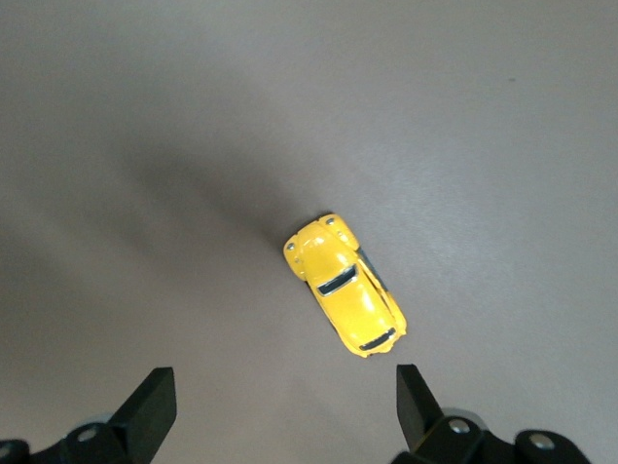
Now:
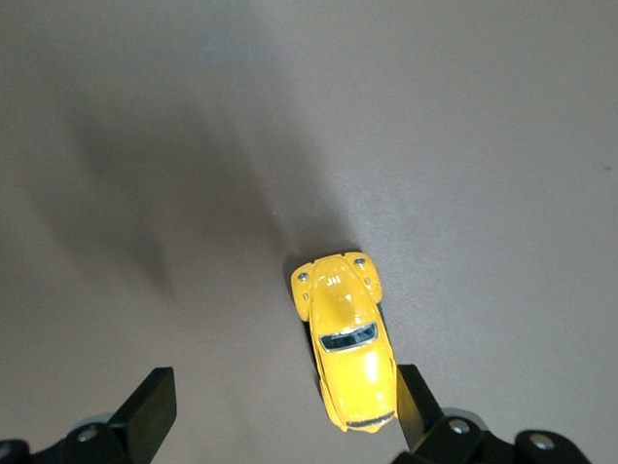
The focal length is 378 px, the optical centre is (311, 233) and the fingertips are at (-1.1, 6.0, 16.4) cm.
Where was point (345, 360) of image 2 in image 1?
[341, 299]
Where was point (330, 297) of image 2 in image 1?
[315, 255]
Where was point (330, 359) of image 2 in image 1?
[329, 302]
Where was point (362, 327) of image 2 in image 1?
[346, 269]
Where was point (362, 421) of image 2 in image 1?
[372, 343]
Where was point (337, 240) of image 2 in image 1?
[310, 210]
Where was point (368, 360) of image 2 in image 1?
[359, 293]
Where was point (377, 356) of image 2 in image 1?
[365, 288]
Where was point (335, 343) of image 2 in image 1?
[329, 288]
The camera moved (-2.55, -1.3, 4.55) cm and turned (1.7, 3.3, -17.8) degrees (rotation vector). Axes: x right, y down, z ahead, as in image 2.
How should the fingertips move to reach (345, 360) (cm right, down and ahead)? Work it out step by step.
In image 1: (341, 299)
Lens distortion: small
Corrected for the turn = (341, 299) rotated by (-1.7, -3.3, 17.8) degrees = (296, 313)
Disparity in x = 296 - 345 = -49 px
Pixels from centre = 296 - 311 = -15 px
Depth = (focal length * move right - pixels from centre * move ahead) / disparity = (378 * (-2.55) - (-15) * 4.55) / (-49) = (-963.9 - (-68.25)) / (-49) = -895.65 / (-49) = 18.3 cm
Right of the camera = (x - centre x) * depth / focal length = (345 - 311) * 18.3 / 378 = 1.6 cm
Down from the camera = (y - centre y) * depth / focal length = (360 - 233) * 18.3 / 378 = 6.1 cm
From the fingertips = (right, down, depth) - fingertips = (1.6, 6.1, 18.3) - (-1.1, 6.0, 16.4) = (2.7, 0.1, 1.9) cm
Would the fingertips close on that exact spot? no
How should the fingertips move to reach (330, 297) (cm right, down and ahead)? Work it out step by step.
In image 1: (315, 255)
Lens distortion: small
Corrected for the turn = (315, 255) rotated by (-1.7, -3.3, 17.8) degrees = (285, 263)
Disparity in x = 285 - 330 = -45 px
Pixels from centre = 285 - 311 = -26 px
Depth = (focal length * move right - pixels from centre * move ahead) / disparity = (378 * (-2.55) - (-26) * 4.55) / (-45) = (-963.9 - (-118.3)) / (-45) = -845.6 / (-45) = 18.8 cm
Right of the camera = (x - centre x) * depth / focal length = (330 - 311) * 18.8 / 378 = 0.9 cm
Down from the camera = (y - centre y) * depth / focal length = (297 - 233) * 18.8 / 378 = 3.2 cm
From the fingertips = (right, down, depth) - fingertips = (0.9, 3.2, 18.8) - (-1.1, 6.0, 16.4) = (2.0, -2.8, 2.4) cm
Would the fingertips close on that exact spot? no
